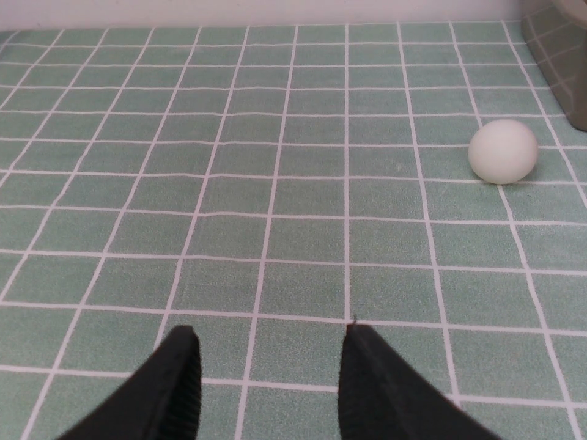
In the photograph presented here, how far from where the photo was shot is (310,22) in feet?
1.82

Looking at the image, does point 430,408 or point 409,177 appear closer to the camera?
point 430,408

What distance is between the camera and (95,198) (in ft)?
1.20

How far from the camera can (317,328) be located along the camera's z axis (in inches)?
11.34

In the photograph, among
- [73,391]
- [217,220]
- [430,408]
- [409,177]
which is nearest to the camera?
[430,408]

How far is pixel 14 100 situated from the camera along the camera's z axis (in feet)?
1.50

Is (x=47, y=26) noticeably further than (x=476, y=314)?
Yes

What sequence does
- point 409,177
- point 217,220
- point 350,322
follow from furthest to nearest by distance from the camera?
point 409,177
point 217,220
point 350,322

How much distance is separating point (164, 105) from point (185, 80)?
40 millimetres

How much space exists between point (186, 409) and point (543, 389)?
0.22 m

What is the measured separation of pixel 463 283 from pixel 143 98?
0.978 feet

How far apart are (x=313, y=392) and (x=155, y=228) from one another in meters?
0.15

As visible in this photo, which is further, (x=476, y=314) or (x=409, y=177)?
(x=409, y=177)

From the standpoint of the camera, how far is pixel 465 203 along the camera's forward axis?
356mm

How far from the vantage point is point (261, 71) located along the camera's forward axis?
487 mm

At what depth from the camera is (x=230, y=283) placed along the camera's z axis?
310 mm

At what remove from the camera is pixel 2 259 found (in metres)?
0.33

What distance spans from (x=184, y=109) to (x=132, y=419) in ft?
1.29

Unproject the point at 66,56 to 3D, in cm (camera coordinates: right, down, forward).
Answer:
(-21.4, -15.5, 51.4)

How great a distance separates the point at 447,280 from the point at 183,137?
22.0 cm

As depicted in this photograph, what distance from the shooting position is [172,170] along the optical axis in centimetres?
38.7

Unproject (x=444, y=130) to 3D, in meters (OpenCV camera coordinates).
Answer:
(0.111, -0.066, 0.415)

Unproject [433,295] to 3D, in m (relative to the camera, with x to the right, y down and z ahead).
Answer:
(0.075, 0.041, 0.304)
